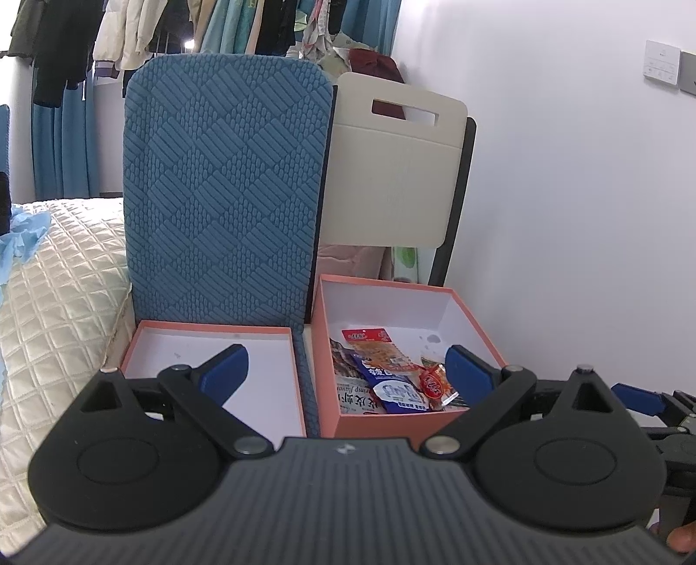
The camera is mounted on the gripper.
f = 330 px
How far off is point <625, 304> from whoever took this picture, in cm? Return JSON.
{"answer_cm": 43.1}
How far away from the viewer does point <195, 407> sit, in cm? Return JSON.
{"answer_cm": 6.9}
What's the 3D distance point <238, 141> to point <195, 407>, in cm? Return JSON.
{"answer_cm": 52.0}
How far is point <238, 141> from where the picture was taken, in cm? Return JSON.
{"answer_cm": 49.4}
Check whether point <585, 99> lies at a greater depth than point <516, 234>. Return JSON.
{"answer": false}
